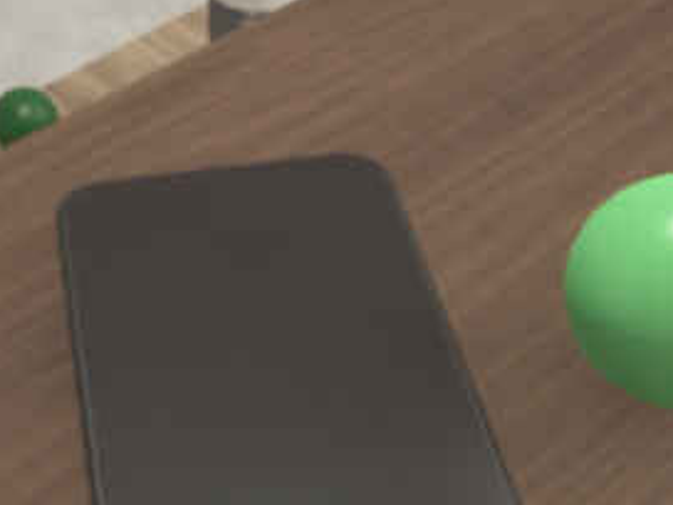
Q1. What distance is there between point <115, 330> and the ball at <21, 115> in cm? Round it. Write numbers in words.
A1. Fifty-four centimetres.

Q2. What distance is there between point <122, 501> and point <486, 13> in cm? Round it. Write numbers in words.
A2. Eighteen centimetres.

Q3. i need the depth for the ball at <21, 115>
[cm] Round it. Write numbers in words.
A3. Seventy-nine centimetres.

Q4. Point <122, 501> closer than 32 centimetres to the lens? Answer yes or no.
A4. Yes.

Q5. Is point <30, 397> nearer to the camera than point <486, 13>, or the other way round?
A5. Point <30, 397>.

